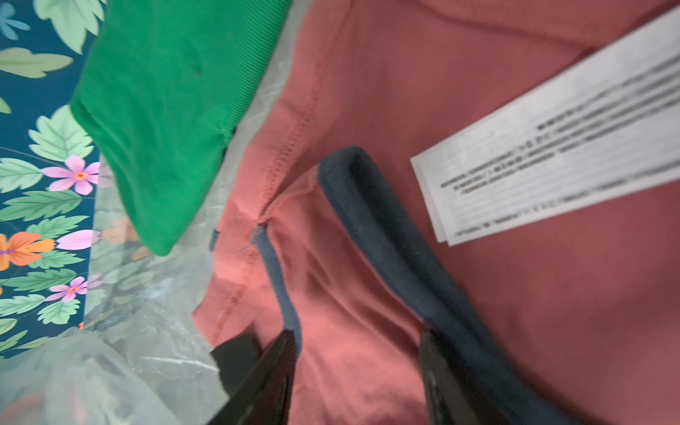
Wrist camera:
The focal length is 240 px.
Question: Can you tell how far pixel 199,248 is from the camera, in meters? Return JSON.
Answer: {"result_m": 0.210}

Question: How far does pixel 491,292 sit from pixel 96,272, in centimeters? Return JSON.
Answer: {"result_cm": 56.1}

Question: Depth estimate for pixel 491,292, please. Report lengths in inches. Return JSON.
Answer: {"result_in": 3.1}

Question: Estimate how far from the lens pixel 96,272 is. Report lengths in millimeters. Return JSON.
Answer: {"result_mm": 391}

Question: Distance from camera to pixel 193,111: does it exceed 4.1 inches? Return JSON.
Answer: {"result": true}

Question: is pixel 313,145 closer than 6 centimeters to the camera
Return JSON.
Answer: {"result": false}

